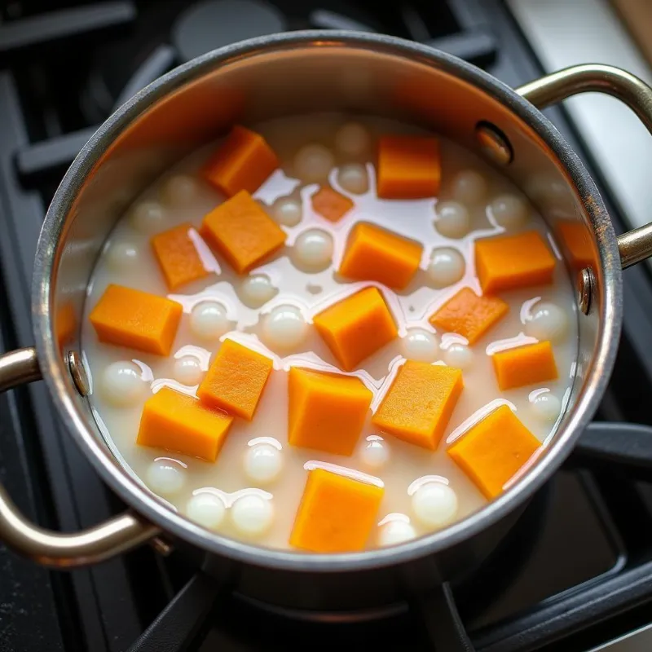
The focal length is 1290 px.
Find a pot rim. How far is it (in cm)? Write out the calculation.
Pixel: (288, 556)
Opposite edges: (36, 315), (618, 303)
Size in pixels = √((618 − 36)² + (315 − 303)²) = 582 px
Physical size ≈ 19.5 cm
Depth = focal length × physical size ÷ size in pixels = 1290 × 19.5 ÷ 582 = 43.2 cm
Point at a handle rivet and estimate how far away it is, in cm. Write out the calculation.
Pixel: (78, 373)
Opposite edges: (71, 351), (86, 395)
Size in pixels = √((86 − 71)² + (395 − 351)²) = 46 px
Physical size ≈ 1.7 cm
Depth = focal length × physical size ÷ size in pixels = 1290 × 1.7 ÷ 46 = 47.7 cm
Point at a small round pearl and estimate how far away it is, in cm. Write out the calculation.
Pixel: (434, 504)
Opposite edges: (416, 490), (453, 518)
Size in pixels = √((453 − 416)² + (518 − 490)²) = 46 px
Physical size ≈ 1.7 cm
Depth = focal length × physical size ÷ size in pixels = 1290 × 1.7 ÷ 46 = 47.7 cm
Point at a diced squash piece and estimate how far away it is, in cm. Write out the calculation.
Pixel: (182, 425)
Opposite edges: (143, 414), (225, 438)
Size in pixels = √((225 − 143)² + (438 − 414)²) = 85 px
Physical size ≈ 3.1 cm
Depth = focal length × physical size ÷ size in pixels = 1290 × 3.1 ÷ 85 = 47.0 cm
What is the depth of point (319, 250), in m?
0.509
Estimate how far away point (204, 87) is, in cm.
49.7
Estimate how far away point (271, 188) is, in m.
0.531
